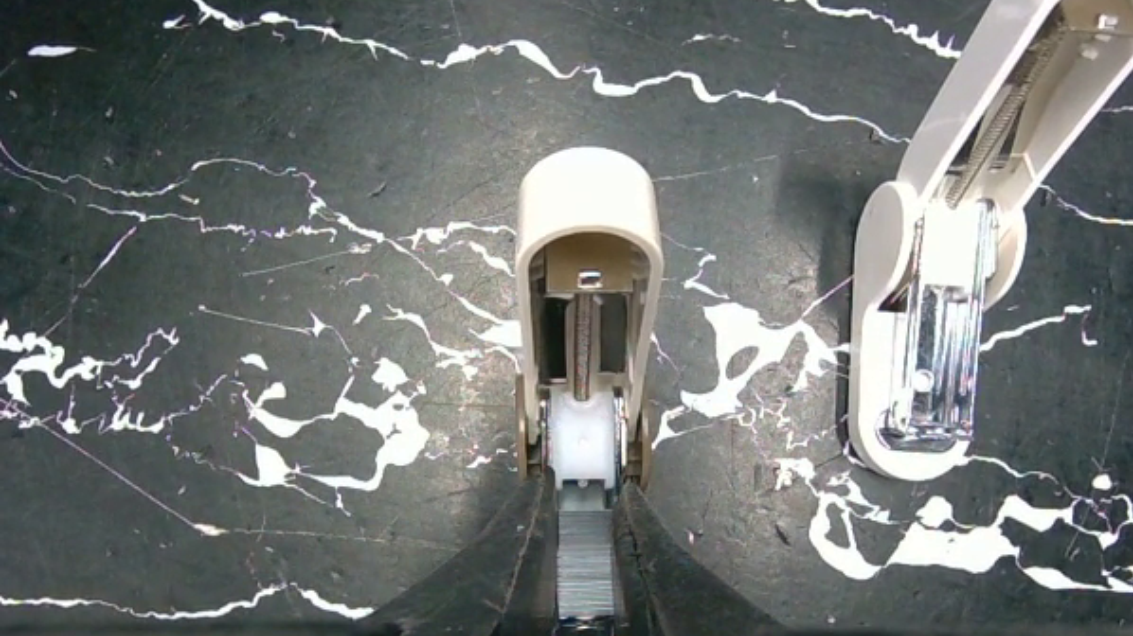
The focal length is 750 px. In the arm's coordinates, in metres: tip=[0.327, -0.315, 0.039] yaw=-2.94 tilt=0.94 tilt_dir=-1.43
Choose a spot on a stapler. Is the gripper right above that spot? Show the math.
Stapler: pixel (1075, 16)
Where the gripper would land: (582, 501)
Offset right in the picture ≈ 0.074 m
Offset up in the picture ≈ 0.079 m
Picture right, in the arm's axes = (cos(yaw), sin(yaw)) = (cos(-2.94), sin(-2.94)) = (-0.980, -0.200)
Picture up, in the arm's axes = (-sin(yaw), cos(yaw)) = (0.200, -0.980)
Move = offset right · picture right + offset up · picture up = 0.074 · (-0.980, -0.200) + 0.079 · (0.200, -0.980) = (-0.057, -0.092) m
Goal = tip + move = (0.327, -0.315) + (-0.057, -0.092) = (0.270, -0.407) m
Length of the move = √((-0.057)² + (-0.092)²) = 0.108 m
Lined up (within 0.02 m)? 0.108 ≥ 0.02, so no
